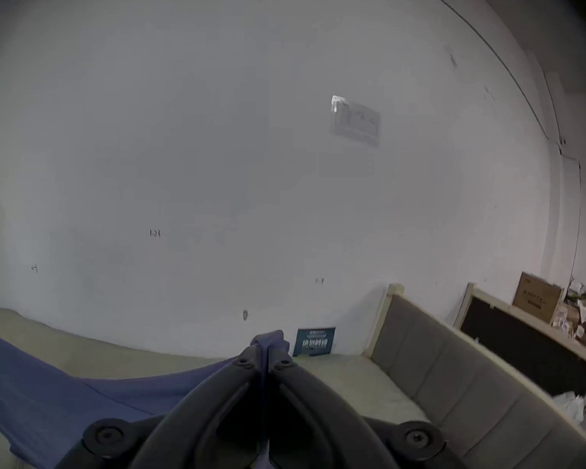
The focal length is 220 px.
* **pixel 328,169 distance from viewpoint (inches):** 30.1
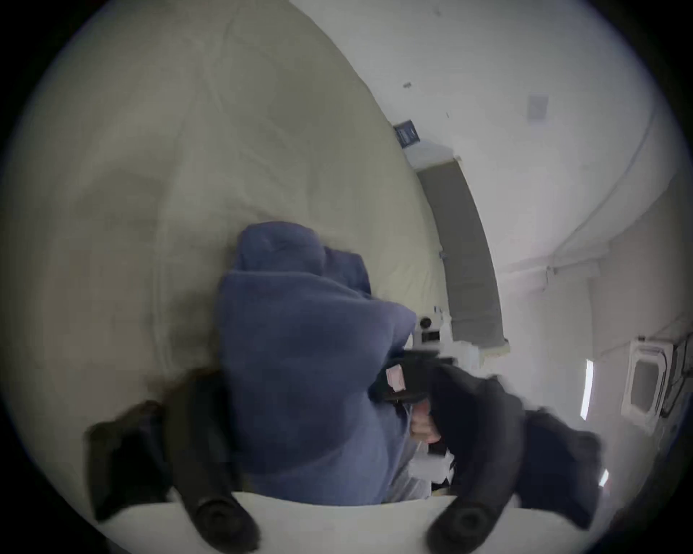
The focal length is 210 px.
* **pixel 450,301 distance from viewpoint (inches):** 36.6
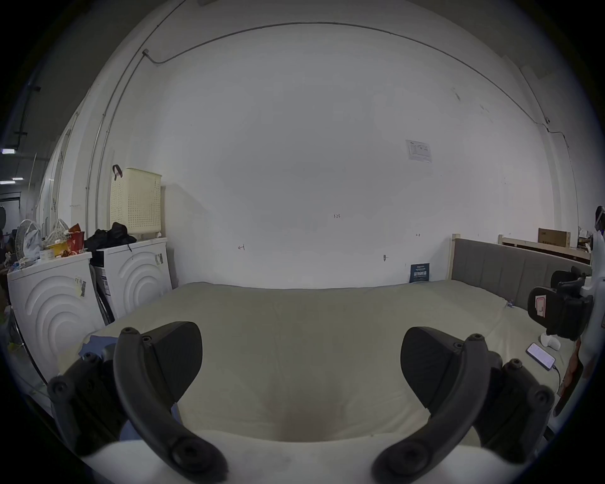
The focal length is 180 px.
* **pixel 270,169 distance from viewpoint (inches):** 43.6
